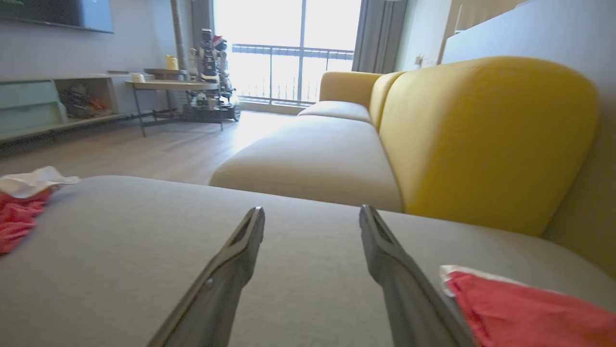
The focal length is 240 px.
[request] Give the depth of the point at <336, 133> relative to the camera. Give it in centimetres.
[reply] 113.6 cm.
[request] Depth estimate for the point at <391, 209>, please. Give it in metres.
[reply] 0.618 m.
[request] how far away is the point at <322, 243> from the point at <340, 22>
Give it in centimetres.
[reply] 372.0 cm.
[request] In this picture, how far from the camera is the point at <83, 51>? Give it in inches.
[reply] 79.4 in.
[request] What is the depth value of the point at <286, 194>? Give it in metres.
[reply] 0.669 m.
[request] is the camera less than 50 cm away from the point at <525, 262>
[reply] Yep.
